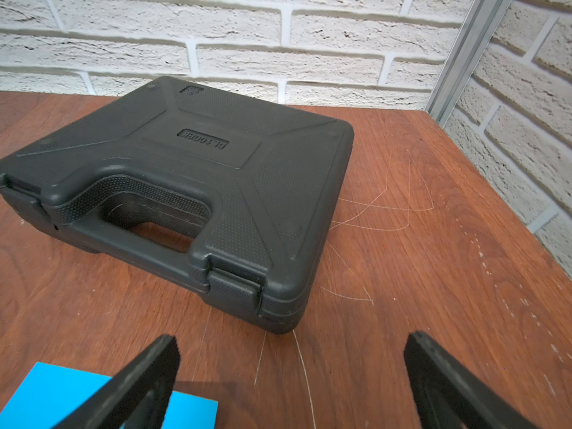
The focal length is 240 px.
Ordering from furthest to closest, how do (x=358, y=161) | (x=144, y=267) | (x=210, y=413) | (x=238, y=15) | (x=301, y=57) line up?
1. (x=301, y=57)
2. (x=238, y=15)
3. (x=358, y=161)
4. (x=144, y=267)
5. (x=210, y=413)

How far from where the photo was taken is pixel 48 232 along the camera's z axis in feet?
0.613

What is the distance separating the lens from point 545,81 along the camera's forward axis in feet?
0.890

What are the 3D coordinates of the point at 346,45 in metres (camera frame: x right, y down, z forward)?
(0.096, -0.250, 0.376)

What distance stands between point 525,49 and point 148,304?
1.611 ft

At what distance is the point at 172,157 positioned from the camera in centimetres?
18.2

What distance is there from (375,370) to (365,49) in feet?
1.362

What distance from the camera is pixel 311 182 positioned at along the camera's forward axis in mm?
173

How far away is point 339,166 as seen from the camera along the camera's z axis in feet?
0.625

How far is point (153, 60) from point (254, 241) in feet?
1.273

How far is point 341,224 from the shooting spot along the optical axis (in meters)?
0.240

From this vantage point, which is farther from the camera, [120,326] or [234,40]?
[234,40]

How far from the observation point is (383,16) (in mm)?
350

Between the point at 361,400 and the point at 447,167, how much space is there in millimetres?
285

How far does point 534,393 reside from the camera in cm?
15.5

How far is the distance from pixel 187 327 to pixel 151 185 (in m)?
0.094

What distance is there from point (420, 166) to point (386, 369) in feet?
0.790

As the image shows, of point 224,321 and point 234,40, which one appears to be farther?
point 234,40

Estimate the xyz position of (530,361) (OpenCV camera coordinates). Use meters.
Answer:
(0.176, 0.098, 0.167)

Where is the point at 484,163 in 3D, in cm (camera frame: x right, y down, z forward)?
(29.9, -7.2, 35.1)

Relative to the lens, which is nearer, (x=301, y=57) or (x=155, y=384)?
(x=155, y=384)

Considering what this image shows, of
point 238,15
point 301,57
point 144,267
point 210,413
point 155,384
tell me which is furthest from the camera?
point 301,57

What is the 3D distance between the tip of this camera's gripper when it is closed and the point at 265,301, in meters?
0.037

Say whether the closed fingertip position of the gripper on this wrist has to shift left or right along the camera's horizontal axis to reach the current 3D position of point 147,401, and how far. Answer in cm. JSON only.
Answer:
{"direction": "left", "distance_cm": 4.7}

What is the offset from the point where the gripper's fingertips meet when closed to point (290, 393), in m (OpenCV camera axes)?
(-0.001, 0.052, 0.052)

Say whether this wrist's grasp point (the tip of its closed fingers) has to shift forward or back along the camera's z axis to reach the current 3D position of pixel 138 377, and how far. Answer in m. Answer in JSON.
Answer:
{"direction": "back", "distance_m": 0.022}

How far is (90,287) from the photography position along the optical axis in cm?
18.1
